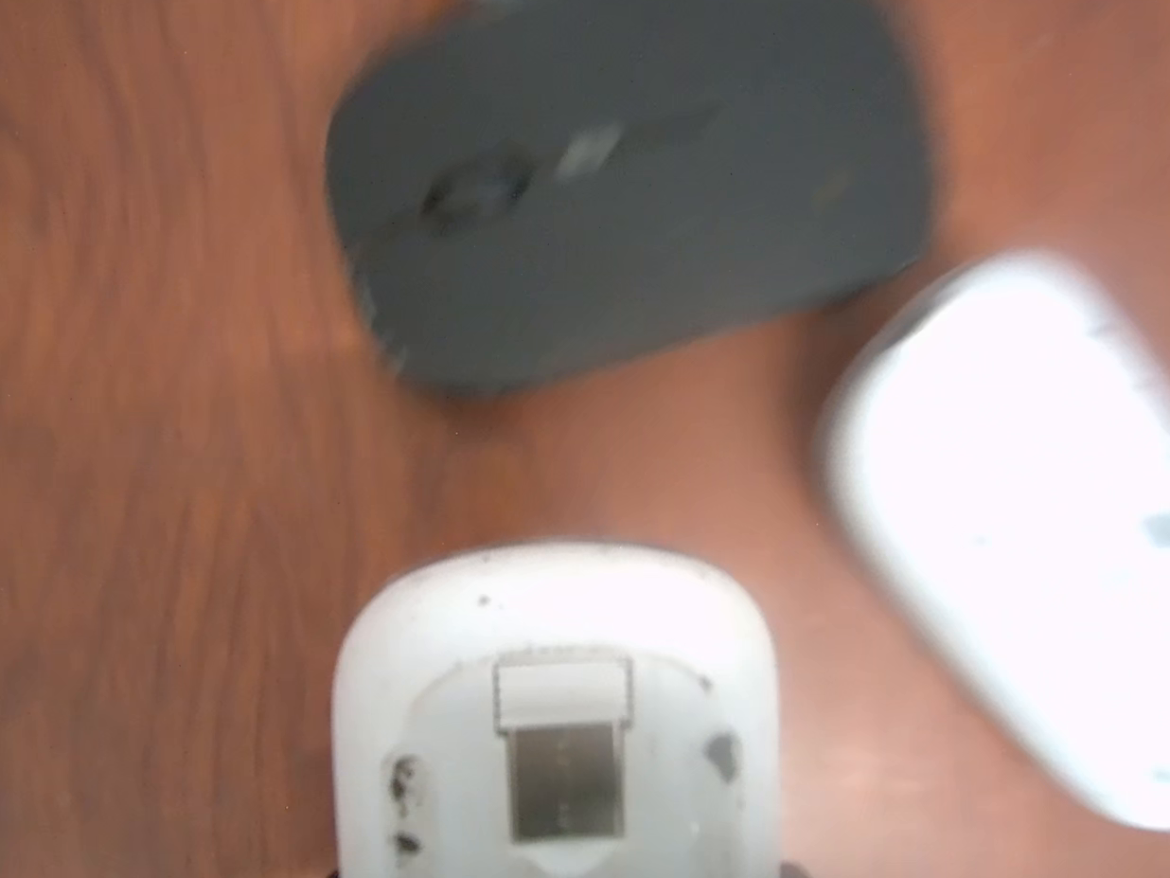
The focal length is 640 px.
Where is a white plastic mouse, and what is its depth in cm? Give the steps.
Pixel: (555, 709)
Opposite edges: (336, 810), (777, 810)
Size in pixels = 777 - 336 = 441 px
Actual size ≈ 4.4 cm
Distance from the camera = focal length × actual size / size in pixels = 640 × 4.4 / 441 = 6.4 cm
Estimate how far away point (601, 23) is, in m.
0.097
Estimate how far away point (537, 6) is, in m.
0.097
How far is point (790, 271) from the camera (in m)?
0.103
